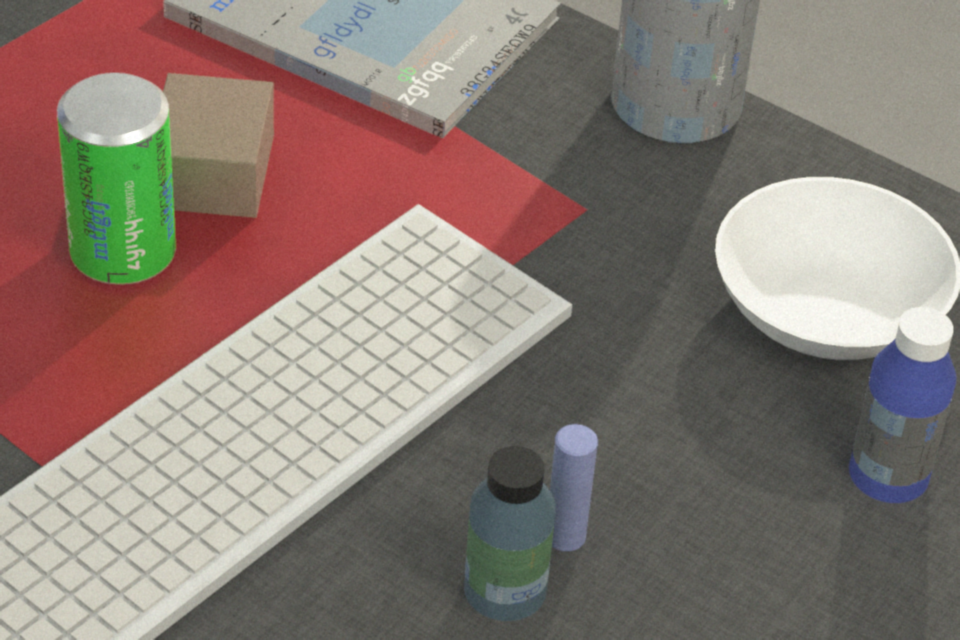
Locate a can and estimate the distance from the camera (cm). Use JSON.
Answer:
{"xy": [117, 177], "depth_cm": 146.7}

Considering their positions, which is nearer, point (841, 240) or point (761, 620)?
point (761, 620)

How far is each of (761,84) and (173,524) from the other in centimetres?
174.7

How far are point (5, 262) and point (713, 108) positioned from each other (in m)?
0.473

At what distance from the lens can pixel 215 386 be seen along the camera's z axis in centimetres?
145.8

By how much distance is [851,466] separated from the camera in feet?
4.757

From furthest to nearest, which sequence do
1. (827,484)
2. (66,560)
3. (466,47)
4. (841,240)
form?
(466,47) > (841,240) > (827,484) > (66,560)

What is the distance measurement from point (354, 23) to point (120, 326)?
318 mm

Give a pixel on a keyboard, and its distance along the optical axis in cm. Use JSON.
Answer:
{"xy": [261, 433], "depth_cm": 143.0}

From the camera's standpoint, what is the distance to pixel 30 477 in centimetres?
140.1

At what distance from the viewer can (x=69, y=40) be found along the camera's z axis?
170.2cm

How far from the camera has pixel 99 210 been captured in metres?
1.487

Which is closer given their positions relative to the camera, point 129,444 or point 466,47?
point 129,444

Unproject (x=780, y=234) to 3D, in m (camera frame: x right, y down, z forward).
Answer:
(0.192, -0.055, 1.574)

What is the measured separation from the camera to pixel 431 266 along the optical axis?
1536 millimetres

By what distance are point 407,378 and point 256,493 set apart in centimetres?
12.8

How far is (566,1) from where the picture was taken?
3.096 meters

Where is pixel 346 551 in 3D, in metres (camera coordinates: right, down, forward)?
(-0.075, 0.131, 1.393)

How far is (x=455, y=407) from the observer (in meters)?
1.476
